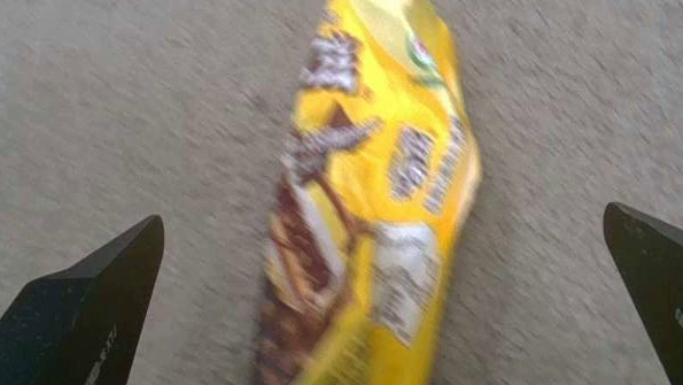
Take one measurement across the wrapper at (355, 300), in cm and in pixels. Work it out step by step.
Real size ≈ 6.1 cm
Edges: (261, 275), (440, 324)
Size in the image = √((440 - 261)² + (324 - 275)²) = 186 px
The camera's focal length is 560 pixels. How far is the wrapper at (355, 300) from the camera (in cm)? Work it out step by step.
Distance from the camera = focal length × real size / size in the image = 560 × 6.1 / 186 = 18.4 cm
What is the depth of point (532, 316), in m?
0.188
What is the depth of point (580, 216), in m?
0.204
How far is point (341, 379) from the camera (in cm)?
15.4
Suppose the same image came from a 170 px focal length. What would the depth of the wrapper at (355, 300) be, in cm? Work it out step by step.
Distance from the camera = focal length × real size / size in the image = 170 × 6.1 / 186 = 5.6 cm
